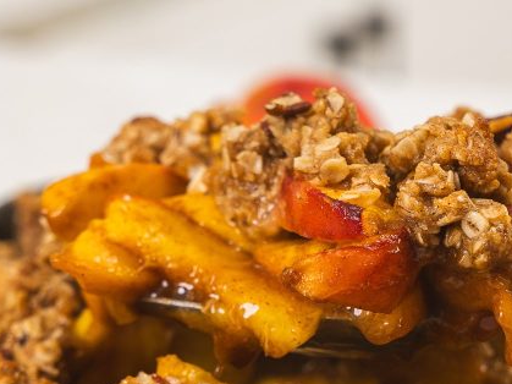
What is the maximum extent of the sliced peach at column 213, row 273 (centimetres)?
5.3cm
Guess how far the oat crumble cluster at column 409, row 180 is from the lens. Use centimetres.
46.4cm
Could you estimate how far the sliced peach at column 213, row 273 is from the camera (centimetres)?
47.9cm
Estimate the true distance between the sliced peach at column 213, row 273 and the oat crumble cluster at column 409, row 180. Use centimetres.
5.0cm
